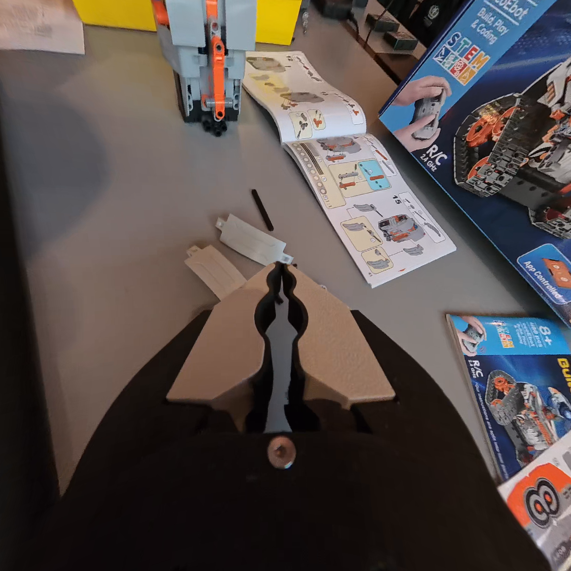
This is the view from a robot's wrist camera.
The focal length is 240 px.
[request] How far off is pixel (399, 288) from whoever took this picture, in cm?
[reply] 22.1 centimetres
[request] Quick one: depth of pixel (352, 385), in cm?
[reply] 6.8 centimetres
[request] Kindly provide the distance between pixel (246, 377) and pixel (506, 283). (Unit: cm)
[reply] 30.9 centimetres
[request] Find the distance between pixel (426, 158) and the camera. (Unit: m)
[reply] 0.267 metres
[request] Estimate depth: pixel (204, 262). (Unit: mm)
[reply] 174 millimetres
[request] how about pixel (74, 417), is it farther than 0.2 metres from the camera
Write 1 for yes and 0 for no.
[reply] 0
